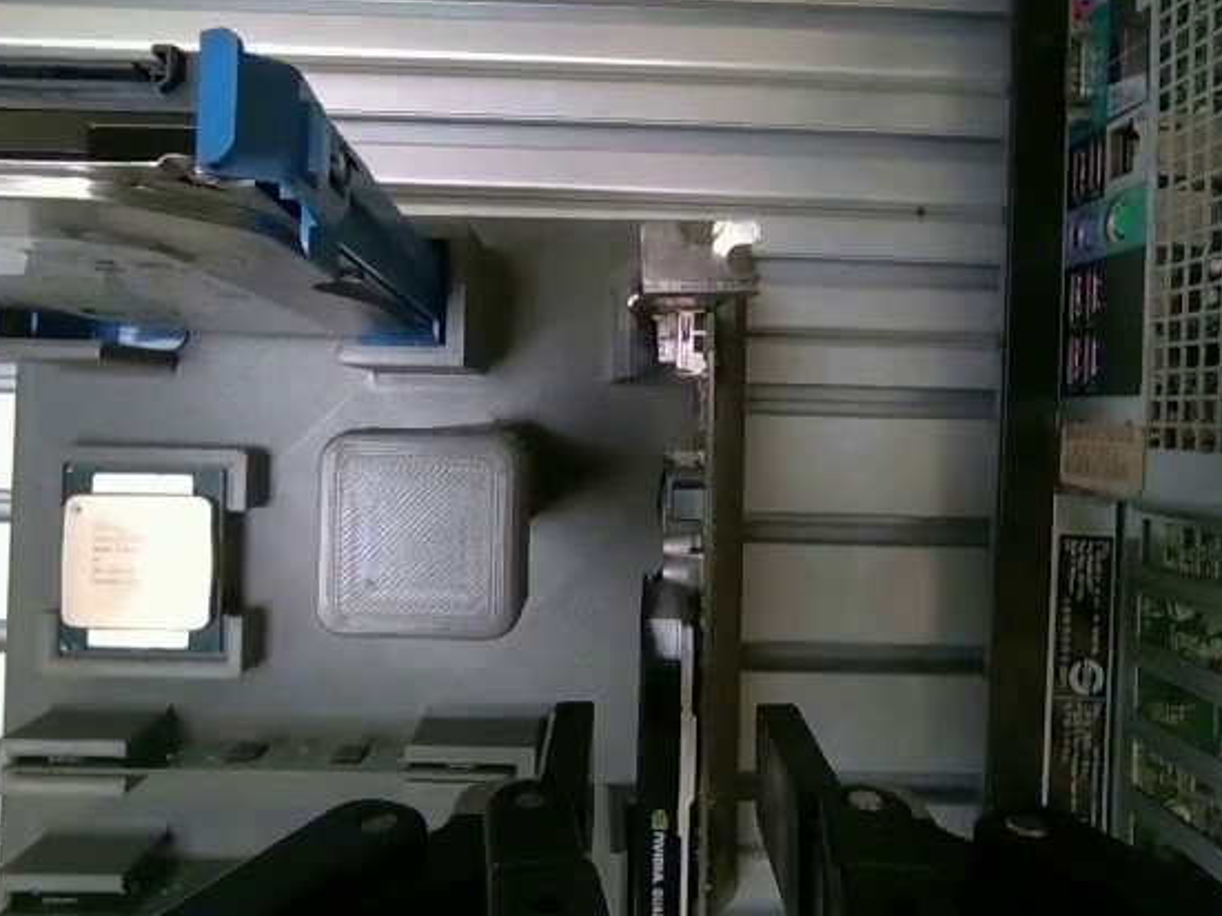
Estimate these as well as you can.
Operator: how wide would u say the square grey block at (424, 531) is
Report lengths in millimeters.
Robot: Roughly 29 mm.
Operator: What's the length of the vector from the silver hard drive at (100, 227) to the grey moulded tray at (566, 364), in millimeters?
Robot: It's about 147 mm.
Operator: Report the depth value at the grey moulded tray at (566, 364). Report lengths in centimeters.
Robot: Looks like 26.2 cm.
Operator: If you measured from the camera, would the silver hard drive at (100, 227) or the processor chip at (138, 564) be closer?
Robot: The nearer one is the silver hard drive.
